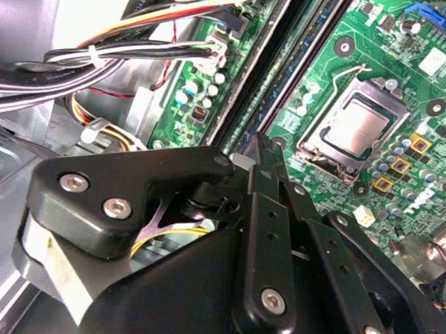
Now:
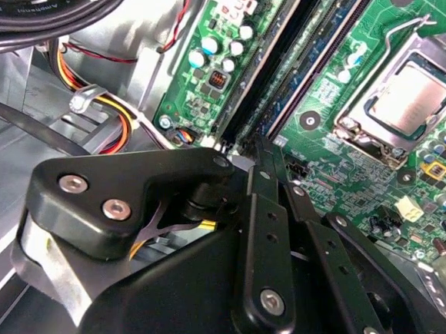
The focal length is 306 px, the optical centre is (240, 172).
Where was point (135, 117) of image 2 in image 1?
[133, 143]
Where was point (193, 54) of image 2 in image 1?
[179, 93]
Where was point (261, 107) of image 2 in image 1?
[236, 134]
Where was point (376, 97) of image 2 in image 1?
[329, 127]
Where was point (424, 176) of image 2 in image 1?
[375, 189]
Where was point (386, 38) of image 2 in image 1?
[333, 80]
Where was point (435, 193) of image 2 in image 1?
[386, 203]
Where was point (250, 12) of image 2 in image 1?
[221, 65]
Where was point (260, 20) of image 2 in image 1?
[232, 66]
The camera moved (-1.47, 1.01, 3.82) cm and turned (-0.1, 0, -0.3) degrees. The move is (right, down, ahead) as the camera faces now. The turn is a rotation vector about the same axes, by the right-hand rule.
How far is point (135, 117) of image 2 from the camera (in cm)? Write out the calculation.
Same point in image 1: (133, 143)
Lens distortion: small
Corrected for the turn = (133, 143) rotated by (0.1, 0, 0.3) degrees = (133, 142)
Shift in y = 142 - 117 = 25 px
Pixels from centre = 142 - 172 = -30 px
Depth = (focal length × move down - pixels from centre × move ahead) / shift = (306 × 1.01 - (-30) × 3.82) / 25 = (309.06 - (-114.6)) / 25 = 423.66 / 25 = 16.9 cm
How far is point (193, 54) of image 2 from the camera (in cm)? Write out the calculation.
Same point in image 1: (179, 93)
Lens distortion: small
Corrected for the turn = (179, 93) rotated by (0.1, 0, 0.3) degrees = (179, 92)
Shift in y = 92 - 54 = 38 px
Pixels from centre = 92 - 172 = -80 px
Depth = (focal length × move down - pixels from centre × move ahead) / shift = (306 × 1.01 - (-80) × 3.82) / 38 = (309.06 - (-305.6)) / 38 = 614.66 / 38 = 16.2 cm
